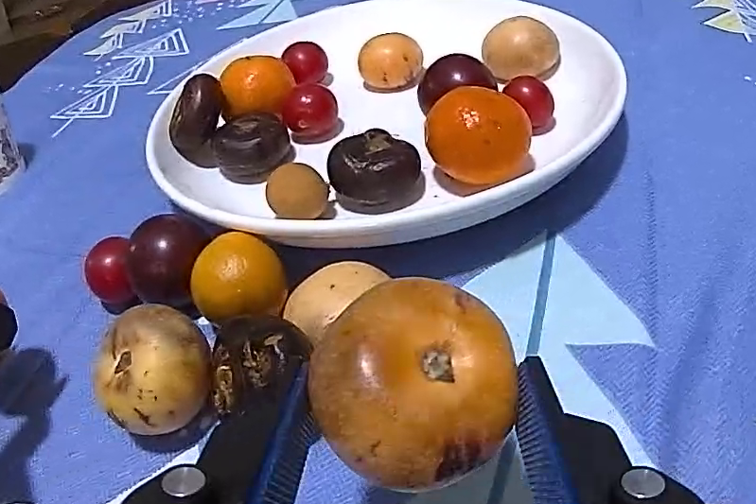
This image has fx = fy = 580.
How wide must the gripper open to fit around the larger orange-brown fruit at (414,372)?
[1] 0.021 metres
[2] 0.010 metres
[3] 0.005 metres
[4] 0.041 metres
4
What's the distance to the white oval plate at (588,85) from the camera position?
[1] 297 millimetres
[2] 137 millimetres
1
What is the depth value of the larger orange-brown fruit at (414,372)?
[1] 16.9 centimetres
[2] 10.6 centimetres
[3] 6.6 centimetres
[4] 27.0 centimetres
2
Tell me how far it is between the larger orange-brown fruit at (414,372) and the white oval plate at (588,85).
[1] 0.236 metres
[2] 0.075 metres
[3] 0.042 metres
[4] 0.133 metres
1
